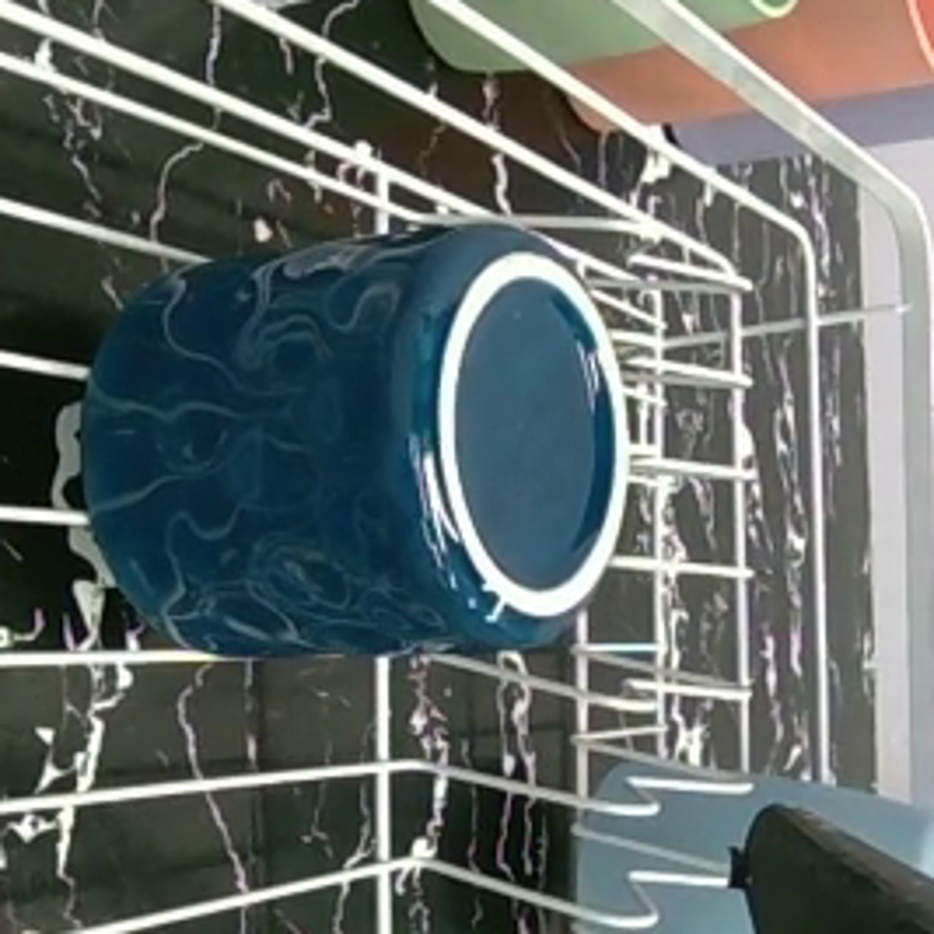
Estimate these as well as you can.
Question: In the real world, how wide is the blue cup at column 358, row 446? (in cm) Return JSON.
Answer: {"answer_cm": 8}

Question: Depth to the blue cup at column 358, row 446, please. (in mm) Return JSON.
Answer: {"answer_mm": 247}

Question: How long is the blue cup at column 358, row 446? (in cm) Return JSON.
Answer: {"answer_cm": 11}

